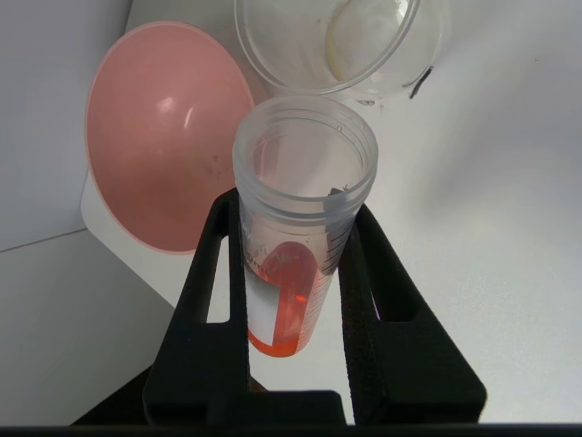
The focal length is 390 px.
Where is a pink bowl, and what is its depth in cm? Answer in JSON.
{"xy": [169, 102], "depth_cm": 31.2}
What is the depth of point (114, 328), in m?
0.63
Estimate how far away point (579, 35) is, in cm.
20.4
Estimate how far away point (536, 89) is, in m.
0.22
